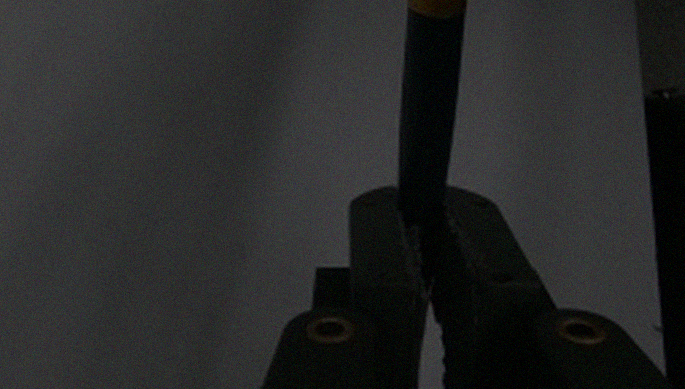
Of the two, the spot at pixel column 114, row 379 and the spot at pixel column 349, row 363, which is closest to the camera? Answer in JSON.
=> {"value": "spot at pixel column 349, row 363"}
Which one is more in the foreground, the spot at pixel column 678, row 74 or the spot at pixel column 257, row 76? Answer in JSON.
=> {"value": "spot at pixel column 257, row 76"}
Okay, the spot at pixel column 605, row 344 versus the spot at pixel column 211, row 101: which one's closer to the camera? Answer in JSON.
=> {"value": "spot at pixel column 605, row 344"}
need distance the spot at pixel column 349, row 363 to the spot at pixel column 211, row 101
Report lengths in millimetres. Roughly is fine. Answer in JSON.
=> {"value_mm": 171}
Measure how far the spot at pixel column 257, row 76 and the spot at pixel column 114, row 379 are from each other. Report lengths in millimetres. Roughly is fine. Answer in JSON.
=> {"value_mm": 117}
